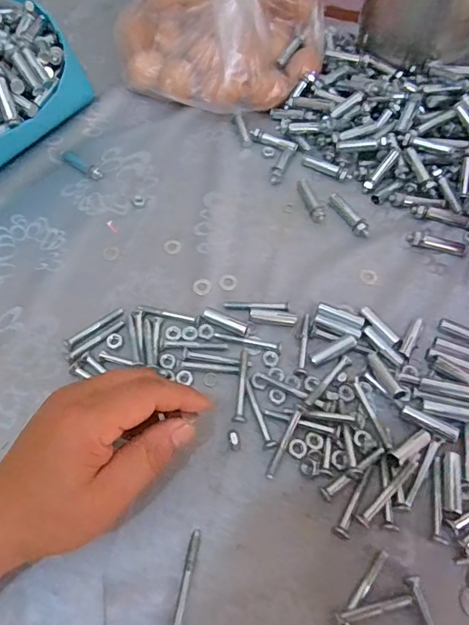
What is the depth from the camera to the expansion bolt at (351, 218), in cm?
45.8
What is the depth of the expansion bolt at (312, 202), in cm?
46.6
